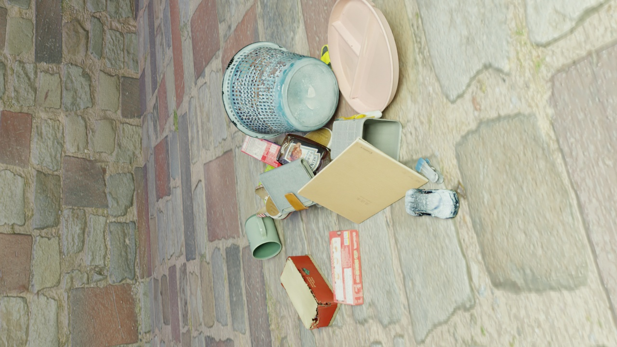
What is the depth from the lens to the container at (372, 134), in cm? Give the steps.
Edges: (331, 138), (401, 139)
Real size across the view ≈ 13.3 cm
Size in pixels = √((401 − 331)² + (139 − 138)²) = 70 px
Focal length ≈ 440 px
Depth = focal length × real size / size in pixels = 440 × 13.3 / 70 = 83.6 cm
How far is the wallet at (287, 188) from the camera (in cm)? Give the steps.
Edges: (256, 194), (311, 170)
Real size across the view ≈ 12.6 cm
Size in pixels = √((311 − 256)² + (194 − 170)²) = 60 px
Depth = focal length × real size / size in pixels = 440 × 12.6 / 60 = 92.4 cm
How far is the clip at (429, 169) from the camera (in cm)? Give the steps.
Edges: (417, 161), (443, 180)
Real size across the view ≈ 5.5 cm
Size in pixels = √((443 − 417)² + (180 − 161)²) = 32 px
Depth = focal length × real size / size in pixels = 440 × 5.5 / 32 = 75.6 cm
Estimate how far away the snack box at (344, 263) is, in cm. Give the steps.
Edges: (343, 230), (348, 304)
Real size across the view ≈ 15.8 cm
Size in pixels = √((348 − 343)² + (304 − 230)²) = 74 px
Depth = focal length × real size / size in pixels = 440 × 15.8 / 74 = 93.9 cm
